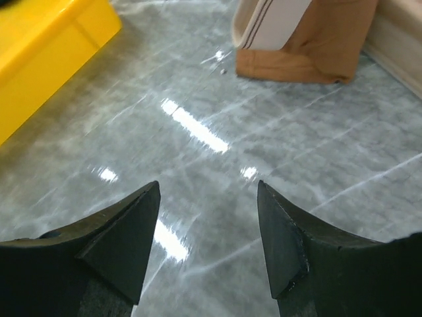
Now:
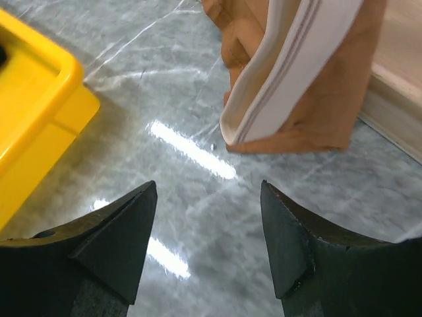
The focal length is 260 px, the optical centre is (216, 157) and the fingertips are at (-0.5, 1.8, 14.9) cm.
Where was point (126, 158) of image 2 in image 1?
[140, 76]
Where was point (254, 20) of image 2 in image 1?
out of view
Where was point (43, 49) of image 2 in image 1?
out of view
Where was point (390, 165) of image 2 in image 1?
[392, 101]
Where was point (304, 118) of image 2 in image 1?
[312, 36]
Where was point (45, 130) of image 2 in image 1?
[69, 31]
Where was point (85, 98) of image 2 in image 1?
[108, 11]
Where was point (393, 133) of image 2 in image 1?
[399, 67]
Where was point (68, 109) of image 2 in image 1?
[92, 17]
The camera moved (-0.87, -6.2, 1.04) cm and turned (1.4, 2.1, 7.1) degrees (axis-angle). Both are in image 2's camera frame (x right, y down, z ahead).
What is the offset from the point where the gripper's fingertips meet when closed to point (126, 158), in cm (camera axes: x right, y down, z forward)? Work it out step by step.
Same point in image 1: (140, 76)
Lens distortion: small
With the camera's turn undone = (140, 76) rotated by (-1.4, -2.1, -7.1) degrees = (121, 93)
Disparity in y = 93 - 158 = -65 px
Pixels from centre = 93 - 157 = -64 px
Depth = (focal length * move down - pixels from centre * move ahead) / disparity = (260 * (-6.2) - (-64) * 1.04) / (-65) = (-1612 - (-66.56)) / (-65) = -1545.44 / (-65) = 23.8 cm
Right of the camera = (x - centre x) * depth / focal length = (126 - 216) * 23.8 / 260 = -8.2 cm
Down from the camera = (y - centre y) * depth / focal length = (158 - 157) * 23.8 / 260 = 0.1 cm
Offset = (right, down, depth) - fingertips = (-8.2, 0.1, 23.8) - (-0.5, 1.8, 14.9) = (-7.7, -1.7, 8.9) cm
Would closing now pinch that exact spot? no
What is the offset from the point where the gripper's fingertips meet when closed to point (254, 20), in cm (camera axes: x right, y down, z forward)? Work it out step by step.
Same point in image 1: out of view, so can't triangulate
Depth by eye: about 20.0 cm
Right of the camera = (x - centre x) * depth / focal length = (254 - 216) * 20.0 / 260 = 2.9 cm
Down from the camera = (y - centre y) * depth / focal length = (20 - 157) * 20.0 / 260 = -10.5 cm
Offset = (right, down, depth) - fingertips = (2.9, -10.5, 20.0) - (-0.5, 1.8, 14.9) = (3.4, -12.3, 5.1) cm
Would closing now pinch that exact spot? no
